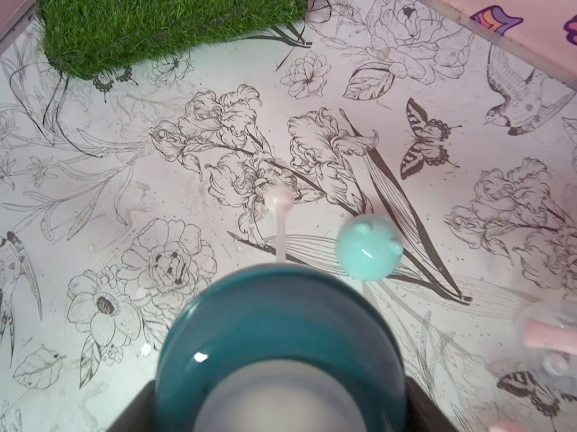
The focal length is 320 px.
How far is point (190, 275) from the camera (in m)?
0.36
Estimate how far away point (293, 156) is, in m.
0.38
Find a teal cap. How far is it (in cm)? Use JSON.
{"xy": [368, 246], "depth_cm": 31.0}
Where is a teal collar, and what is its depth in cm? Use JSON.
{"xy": [274, 316], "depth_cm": 7.5}
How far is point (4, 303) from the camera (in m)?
0.37
